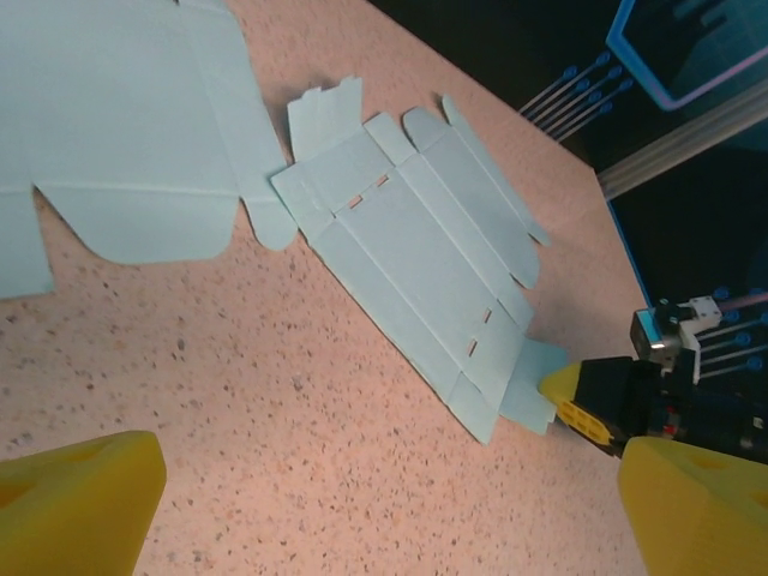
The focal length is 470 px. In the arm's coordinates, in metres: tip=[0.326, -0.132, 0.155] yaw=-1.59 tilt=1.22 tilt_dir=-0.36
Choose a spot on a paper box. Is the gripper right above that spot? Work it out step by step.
Paper box: pixel (408, 258)
Spot straight below the gripper: (148, 528)
Error right in the picture ≈ 0.135 m
Error up in the picture ≈ 0.200 m
Picture right, in the arm's axes = (cos(yaw), sin(yaw)) = (cos(-1.59), sin(-1.59)) = (-0.019, -1.000)
Picture up, in the arm's axes = (-sin(yaw), cos(yaw)) = (1.000, -0.019)
Move = error right * picture right + error up * picture up = 0.135 * (-0.019, -1.000) + 0.200 * (1.000, -0.019) = (0.197, -0.139) m
New position = tip + move = (0.326, -0.132) + (0.197, -0.139) = (0.523, -0.271) m
Distance to move = sqrt(0.197^2 + (-0.139)^2) = 0.241 m
Lined up (within 0.02 m)? 0.241 >= 0.02, so no
